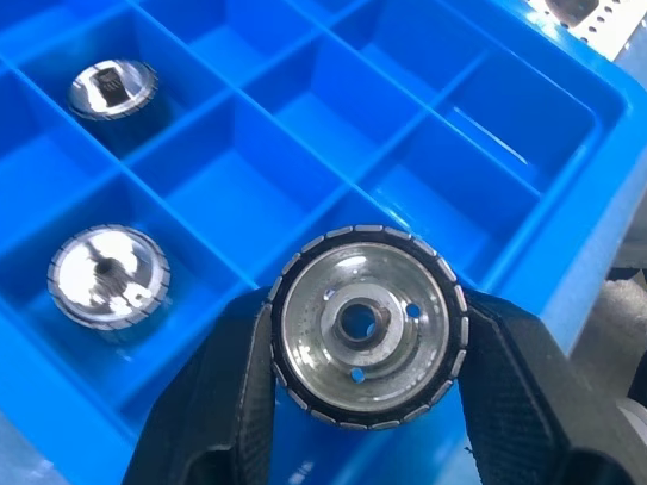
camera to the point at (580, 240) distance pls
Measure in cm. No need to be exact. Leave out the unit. 15
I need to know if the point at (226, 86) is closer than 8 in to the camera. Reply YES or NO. YES.
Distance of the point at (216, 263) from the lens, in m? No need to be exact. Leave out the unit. 0.14
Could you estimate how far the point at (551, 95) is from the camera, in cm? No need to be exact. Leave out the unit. 20
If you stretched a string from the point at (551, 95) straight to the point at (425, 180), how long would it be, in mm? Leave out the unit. 63
